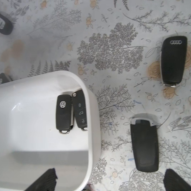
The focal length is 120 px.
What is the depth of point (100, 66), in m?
0.23
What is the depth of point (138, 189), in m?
0.19
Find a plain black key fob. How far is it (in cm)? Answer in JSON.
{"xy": [144, 142], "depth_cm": 18.0}
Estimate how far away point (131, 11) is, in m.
0.22
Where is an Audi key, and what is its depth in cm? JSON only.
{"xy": [173, 61], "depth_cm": 17.6}
